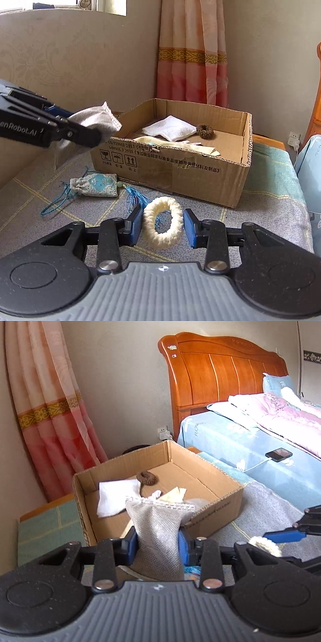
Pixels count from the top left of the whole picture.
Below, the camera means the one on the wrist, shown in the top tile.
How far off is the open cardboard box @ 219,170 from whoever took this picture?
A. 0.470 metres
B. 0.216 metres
B
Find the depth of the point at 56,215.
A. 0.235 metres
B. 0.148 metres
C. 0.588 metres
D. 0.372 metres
A
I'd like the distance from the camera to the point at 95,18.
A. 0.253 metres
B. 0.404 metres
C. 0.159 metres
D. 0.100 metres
B
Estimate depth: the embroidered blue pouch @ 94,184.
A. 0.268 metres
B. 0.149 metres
A
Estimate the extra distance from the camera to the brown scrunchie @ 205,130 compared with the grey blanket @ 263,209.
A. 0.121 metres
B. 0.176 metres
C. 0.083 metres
B
